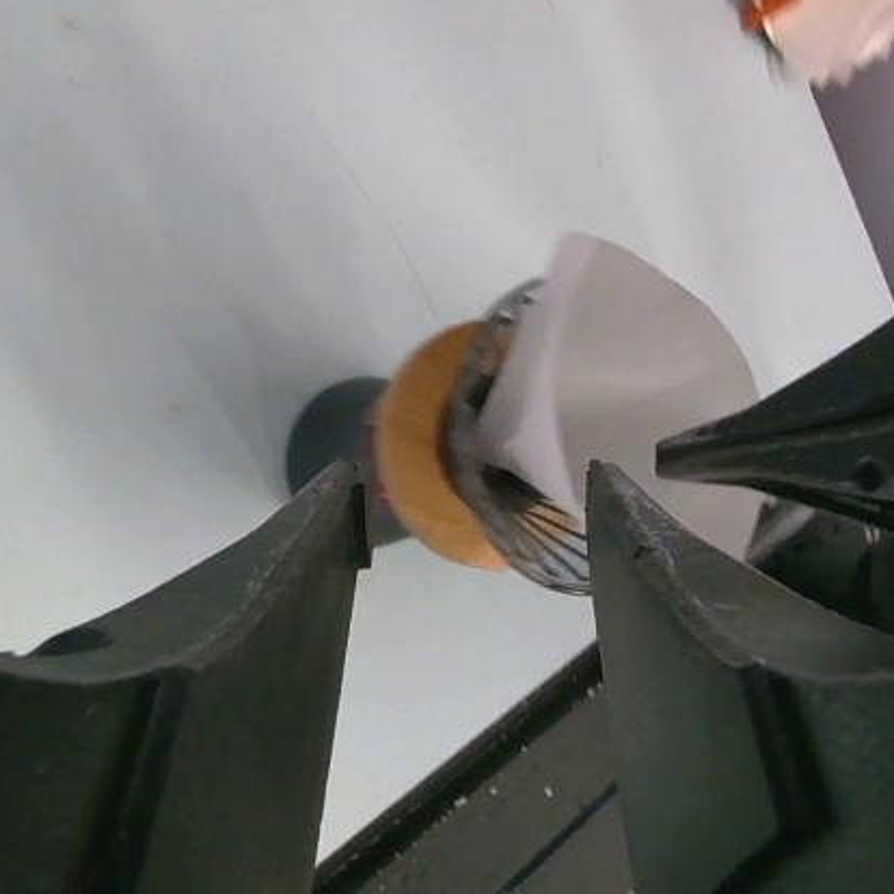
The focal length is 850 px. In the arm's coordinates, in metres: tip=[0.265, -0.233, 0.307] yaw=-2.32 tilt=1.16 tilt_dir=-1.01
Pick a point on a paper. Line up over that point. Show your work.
Paper: pixel (620, 363)
Spot straight below the gripper: (158, 528)
Offset right in the picture ≈ 0.106 m
Offset up in the picture ≈ 0.051 m
Picture right, in the arm's axes = (cos(yaw), sin(yaw)) = (cos(-2.32), sin(-2.32)) = (-0.681, -0.732)
Picture up, in the arm's axes = (-sin(yaw), cos(yaw)) = (0.732, -0.681)
Move = offset right × picture right + offset up × picture up = 0.106 × (-0.681, -0.732) + 0.051 × (0.732, -0.681) = (-0.035, -0.112) m
Goal = tip + move = (0.265, -0.233) + (-0.035, -0.112) = (0.230, -0.345) m
Length of the move = √((-0.035)² + (-0.112)²) = 0.117 m
Lined up before moving (within 0.02 m)? 0.117 ≥ 0.02, so no
